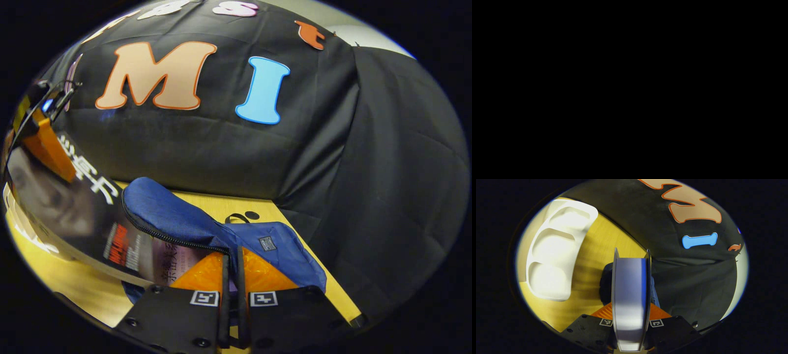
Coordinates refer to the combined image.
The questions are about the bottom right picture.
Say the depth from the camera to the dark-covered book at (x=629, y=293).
about 3.1 inches
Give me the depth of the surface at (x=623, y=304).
about 2.9 inches
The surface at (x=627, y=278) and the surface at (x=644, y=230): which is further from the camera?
the surface at (x=644, y=230)
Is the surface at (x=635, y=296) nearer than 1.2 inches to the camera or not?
no
